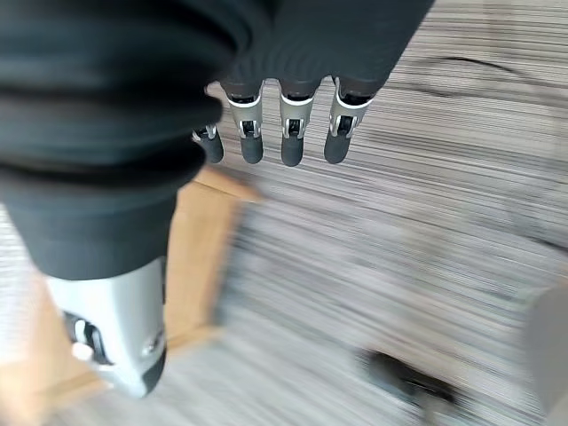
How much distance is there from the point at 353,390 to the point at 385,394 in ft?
0.210

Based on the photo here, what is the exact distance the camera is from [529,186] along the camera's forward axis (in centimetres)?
49.9

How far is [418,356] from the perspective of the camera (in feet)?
1.821

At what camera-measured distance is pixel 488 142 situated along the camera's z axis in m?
0.533

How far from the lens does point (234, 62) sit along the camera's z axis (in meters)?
0.064

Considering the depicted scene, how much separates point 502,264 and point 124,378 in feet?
2.071

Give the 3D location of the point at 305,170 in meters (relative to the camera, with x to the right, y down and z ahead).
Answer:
(0.087, -0.138, 0.694)

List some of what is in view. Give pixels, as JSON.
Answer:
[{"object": "nightstand", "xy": [200, 257]}]

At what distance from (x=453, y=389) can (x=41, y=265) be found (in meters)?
0.673

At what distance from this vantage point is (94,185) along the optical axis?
54 mm

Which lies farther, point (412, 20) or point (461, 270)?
point (461, 270)

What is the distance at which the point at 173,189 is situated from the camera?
0.065m

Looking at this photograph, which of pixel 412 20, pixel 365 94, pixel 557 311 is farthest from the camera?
pixel 557 311

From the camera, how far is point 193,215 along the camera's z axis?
47.4 cm

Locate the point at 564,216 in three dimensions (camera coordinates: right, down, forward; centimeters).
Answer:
(49.9, -1.7, 47.1)

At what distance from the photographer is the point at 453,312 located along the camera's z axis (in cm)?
53.5

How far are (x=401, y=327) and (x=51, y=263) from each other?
2.071 ft

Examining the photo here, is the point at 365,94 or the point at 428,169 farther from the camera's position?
the point at 428,169
